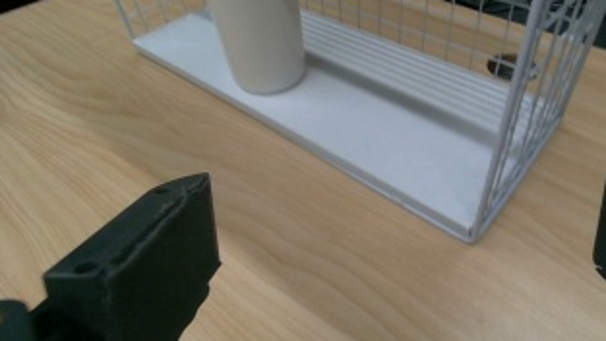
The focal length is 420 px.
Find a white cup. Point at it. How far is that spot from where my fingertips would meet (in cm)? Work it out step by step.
Where the fingertips would meet: pixel (400, 181), depth ≈ 11.2 cm
White cup: pixel (242, 10), depth ≈ 29.5 cm
Ahead = object depth - fingertip depth = 29.5 - 11.2 = 18.3 cm
Right of the fingertips ≈ -9.6 cm
Down from the fingertips ≈ -10.9 cm
Distance = √(ahead² + right² + down²) = √(18.3² + (-9.6)² + (-10.9)²) = 23.4 cm
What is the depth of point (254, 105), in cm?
34.8
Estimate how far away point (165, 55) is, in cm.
41.5
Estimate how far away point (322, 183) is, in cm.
30.7
